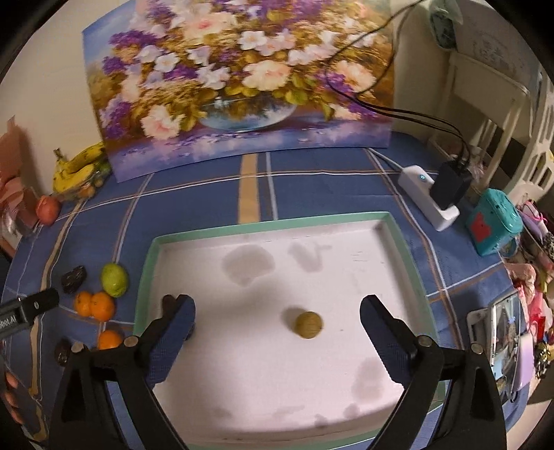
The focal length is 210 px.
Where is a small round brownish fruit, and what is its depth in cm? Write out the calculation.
Pixel: (308, 324)
Opposite edges: (300, 336), (316, 312)
Span in pixels = sqrt((316 - 300)^2 + (336 - 312)^2) = 29 px
Real span ≈ 2.5 cm
Depth = focal length * real span / span in pixels = 210 * 2.5 / 29 = 18.1 cm
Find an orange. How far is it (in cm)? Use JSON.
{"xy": [103, 306], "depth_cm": 18.2}
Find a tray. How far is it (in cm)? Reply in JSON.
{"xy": [247, 381], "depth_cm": 16.2}
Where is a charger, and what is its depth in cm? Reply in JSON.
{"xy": [453, 181], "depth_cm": 19.9}
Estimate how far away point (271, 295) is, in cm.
21.2
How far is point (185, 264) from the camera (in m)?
0.236
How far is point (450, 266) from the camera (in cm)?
21.1
